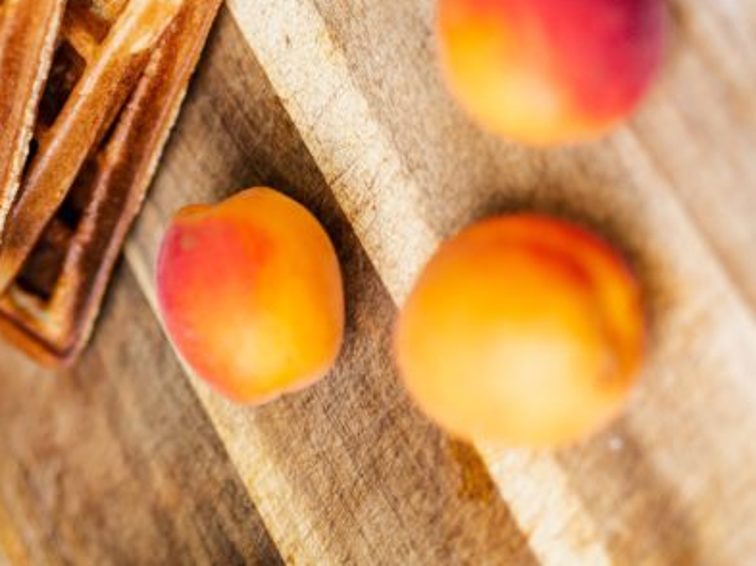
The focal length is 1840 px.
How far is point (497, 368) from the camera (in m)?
0.339
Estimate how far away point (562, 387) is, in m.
0.336
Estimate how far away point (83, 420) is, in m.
0.439
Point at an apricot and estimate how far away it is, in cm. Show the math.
Position in the image: (522, 334)
Edge pixels: (397, 360), (641, 308)
Span in pixels = √((641 - 397)² + (360 - 308)²) = 249 px
Real span ≈ 4.6 cm
Distance = focal length × real span / span in pixels = 1840 × 4.6 / 249 = 34.0 cm
